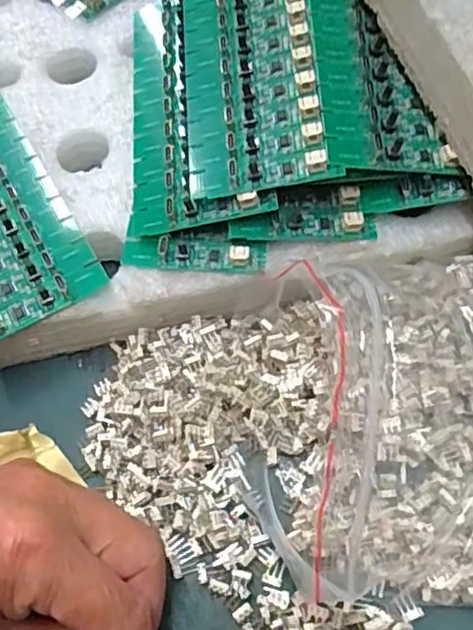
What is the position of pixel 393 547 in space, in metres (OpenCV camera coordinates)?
(0.060, 0.091, 0.244)

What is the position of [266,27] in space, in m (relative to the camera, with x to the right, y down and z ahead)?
(0.013, -0.128, 0.304)

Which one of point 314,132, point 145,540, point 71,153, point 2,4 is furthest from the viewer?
point 2,4

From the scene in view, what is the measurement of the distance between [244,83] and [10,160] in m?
0.116

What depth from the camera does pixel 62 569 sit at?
18.5cm

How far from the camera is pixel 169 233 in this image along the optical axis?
0.909ft

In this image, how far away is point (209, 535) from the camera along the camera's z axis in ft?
0.808

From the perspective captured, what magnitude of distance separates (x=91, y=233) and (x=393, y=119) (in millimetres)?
138

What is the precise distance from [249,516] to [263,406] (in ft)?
0.150

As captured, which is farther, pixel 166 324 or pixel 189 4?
pixel 189 4

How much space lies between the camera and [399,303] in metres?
0.284

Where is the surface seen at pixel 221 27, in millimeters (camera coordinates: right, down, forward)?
(-8, -130, 304)

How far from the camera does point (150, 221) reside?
281mm

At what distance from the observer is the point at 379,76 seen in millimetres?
286

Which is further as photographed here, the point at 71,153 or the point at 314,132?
the point at 71,153

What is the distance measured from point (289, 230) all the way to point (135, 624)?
0.166 meters

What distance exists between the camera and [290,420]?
0.870 feet

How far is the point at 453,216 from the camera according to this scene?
28.1cm

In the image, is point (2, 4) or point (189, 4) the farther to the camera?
point (2, 4)

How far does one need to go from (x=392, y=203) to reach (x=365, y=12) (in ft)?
0.290

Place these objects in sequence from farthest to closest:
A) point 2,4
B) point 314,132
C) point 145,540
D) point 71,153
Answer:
1. point 2,4
2. point 71,153
3. point 314,132
4. point 145,540

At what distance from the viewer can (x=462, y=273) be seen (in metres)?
0.274

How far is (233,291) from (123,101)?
0.384ft
